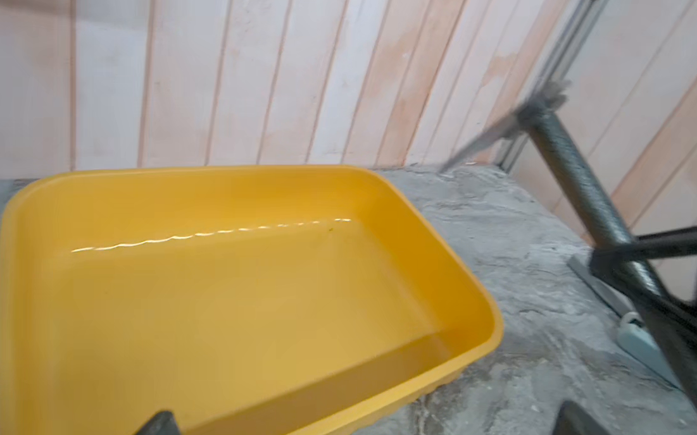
Checking the surface at [357, 229] against the surface at [359, 301], the farther from the camera turns out to be the surface at [357, 229].
From where the picture was taken, the surface at [110, 330] is about 330 millimetres away.
Measured from the camera, the surface at [354, 179] is 486 millimetres away.
The estimated depth of the surface at [448, 44] from the camera is 631 millimetres.
From the viewpoint of this photo, the surface at [40, 351] is 299 millimetres away.
The actual distance between the surface at [354, 179] and the surface at [359, 301] is close to 132 millimetres.
As far as I can tell, the surface at [655, 24] is 651 millimetres from the camera.
The surface at [655, 24] lies at a distance from the surface at [357, 229] of about 597 millimetres.
